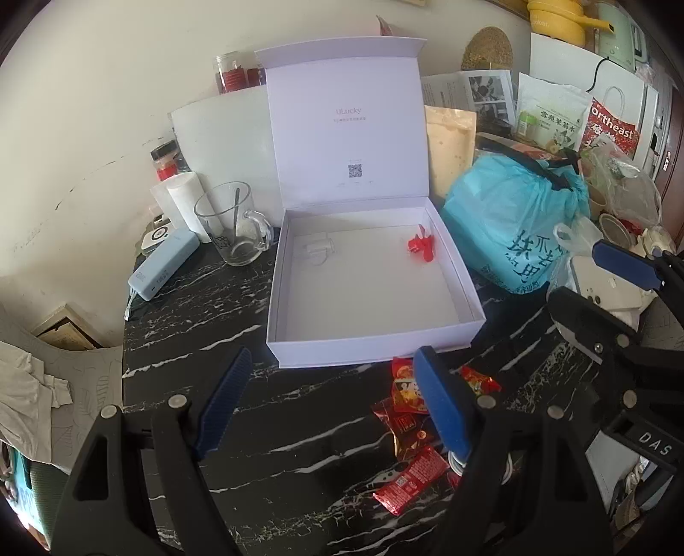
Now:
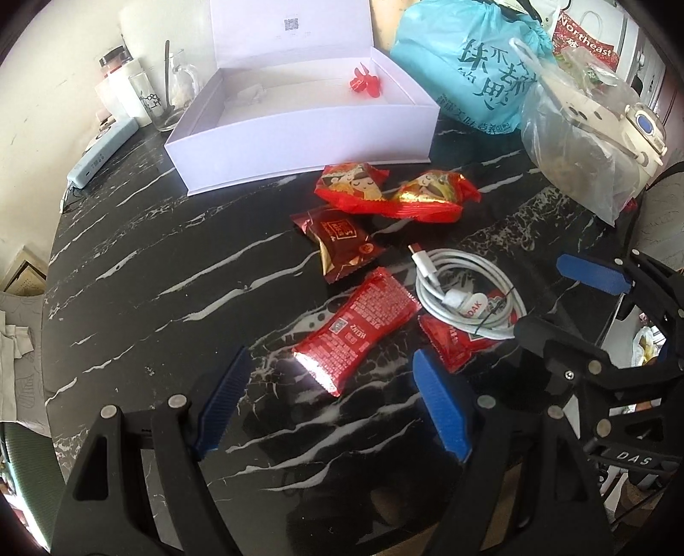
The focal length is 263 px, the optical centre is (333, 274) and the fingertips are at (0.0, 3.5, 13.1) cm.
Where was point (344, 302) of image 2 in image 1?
[405, 466]
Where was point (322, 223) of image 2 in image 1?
[394, 418]
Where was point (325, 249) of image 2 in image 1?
[396, 438]
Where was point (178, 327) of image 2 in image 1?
[291, 476]
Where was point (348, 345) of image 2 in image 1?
[406, 492]
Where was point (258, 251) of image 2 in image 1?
[348, 429]
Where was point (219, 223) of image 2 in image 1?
[313, 402]
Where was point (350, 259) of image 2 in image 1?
[411, 444]
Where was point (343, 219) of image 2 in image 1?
[408, 415]
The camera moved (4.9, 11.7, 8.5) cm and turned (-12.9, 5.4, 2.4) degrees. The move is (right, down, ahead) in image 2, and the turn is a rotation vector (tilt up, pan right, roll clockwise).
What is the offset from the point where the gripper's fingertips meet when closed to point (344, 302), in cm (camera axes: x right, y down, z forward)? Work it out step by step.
In image 1: (405, 466)
Lens distortion: too large to triangulate
Estimated depth ≈ 15.7 cm
Right of the camera = (x - centre x) · depth / focal length = (344 - 333) · 15.7 / 263 = 0.7 cm
Down from the camera = (y - centre y) · depth / focal length = (302 - 274) · 15.7 / 263 = 1.7 cm
Offset = (right, down, depth) - fingertips = (0.7, 1.7, 15.7) - (0.0, 3.5, 13.1) = (0.7, -1.8, 2.6) cm
Between the fingers? no
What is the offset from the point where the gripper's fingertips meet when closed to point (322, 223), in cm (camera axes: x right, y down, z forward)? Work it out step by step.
In image 1: (394, 418)
Lens distortion: too large to triangulate
Estimated depth ≈ 16.6 cm
Right of the camera = (x - centre x) · depth / focal length = (322 - 333) · 16.6 / 263 = -0.7 cm
Down from the camera = (y - centre y) · depth / focal length = (223 - 274) · 16.6 / 263 = -3.2 cm
Offset = (right, down, depth) - fingertips = (-0.7, -3.2, 16.6) - (0.0, 3.5, 13.1) = (-0.7, -6.7, 3.5) cm
Between the fingers? no
